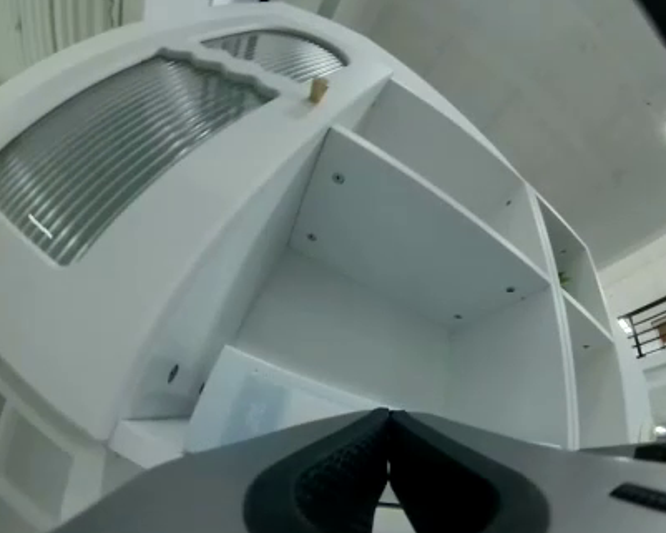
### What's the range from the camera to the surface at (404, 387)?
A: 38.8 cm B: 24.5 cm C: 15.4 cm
A

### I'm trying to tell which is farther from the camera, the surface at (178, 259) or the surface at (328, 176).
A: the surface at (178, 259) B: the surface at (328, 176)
B

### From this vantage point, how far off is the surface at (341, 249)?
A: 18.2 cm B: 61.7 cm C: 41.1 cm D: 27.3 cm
C

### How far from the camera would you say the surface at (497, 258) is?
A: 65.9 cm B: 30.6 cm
B

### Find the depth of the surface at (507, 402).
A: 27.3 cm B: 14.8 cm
A

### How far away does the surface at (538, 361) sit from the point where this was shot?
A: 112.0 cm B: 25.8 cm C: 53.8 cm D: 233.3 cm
B

